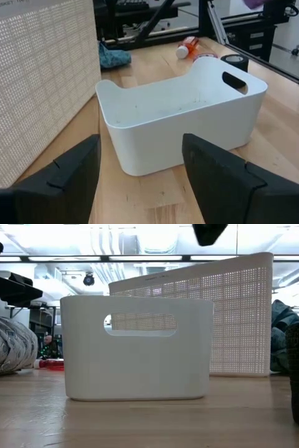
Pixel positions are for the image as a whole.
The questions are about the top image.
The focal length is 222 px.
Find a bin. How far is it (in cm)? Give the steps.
Pixel: (183, 114)
Edge pixels: (109, 131), (265, 91)
Apparent size = sqrt((265 - 109)**2 + (131 - 91)**2) = 161 px
Physical size ~ 18.0 cm
Distance from the camera = focal length * physical size / apparent size = 222 * 18.0 / 161 = 24.8 cm
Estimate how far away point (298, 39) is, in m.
2.818
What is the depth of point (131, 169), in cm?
26.7
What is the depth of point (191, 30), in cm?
74.8
